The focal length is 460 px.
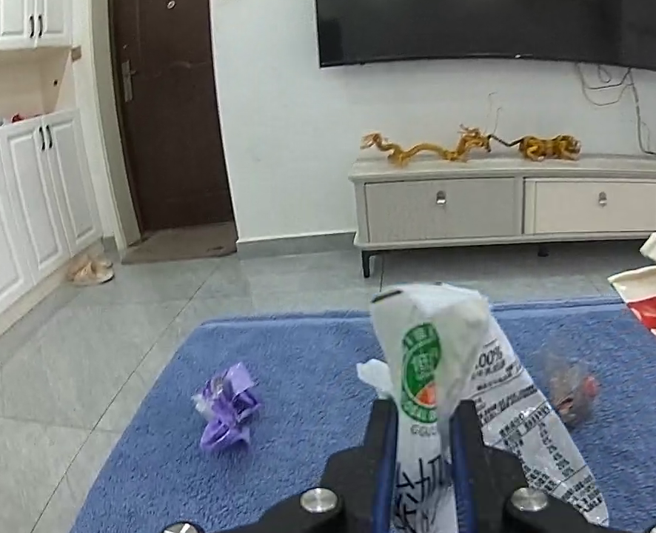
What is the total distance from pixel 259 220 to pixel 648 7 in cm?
198.0

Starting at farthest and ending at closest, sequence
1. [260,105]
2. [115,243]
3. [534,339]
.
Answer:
[115,243], [260,105], [534,339]

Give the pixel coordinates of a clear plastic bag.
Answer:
(468,388)

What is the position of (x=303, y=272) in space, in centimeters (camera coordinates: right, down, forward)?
(-10.5, 2.3, 192.1)

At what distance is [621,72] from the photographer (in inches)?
60.33

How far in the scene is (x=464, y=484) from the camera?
7.7cm

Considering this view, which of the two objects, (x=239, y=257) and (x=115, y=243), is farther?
(x=115, y=243)

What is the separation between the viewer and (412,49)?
63.63 inches

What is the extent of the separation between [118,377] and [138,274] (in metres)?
0.935

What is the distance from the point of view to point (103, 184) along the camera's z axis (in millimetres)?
2558

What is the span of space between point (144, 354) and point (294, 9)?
1443mm

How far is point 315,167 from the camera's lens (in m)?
1.928

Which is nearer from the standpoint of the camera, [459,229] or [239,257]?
[459,229]

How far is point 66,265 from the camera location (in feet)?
7.619

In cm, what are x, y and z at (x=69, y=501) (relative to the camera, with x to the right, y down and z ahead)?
(-67.9, 55.0, 89.1)

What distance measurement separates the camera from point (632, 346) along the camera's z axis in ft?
1.295

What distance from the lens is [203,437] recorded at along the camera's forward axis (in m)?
0.351

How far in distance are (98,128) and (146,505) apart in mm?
2667
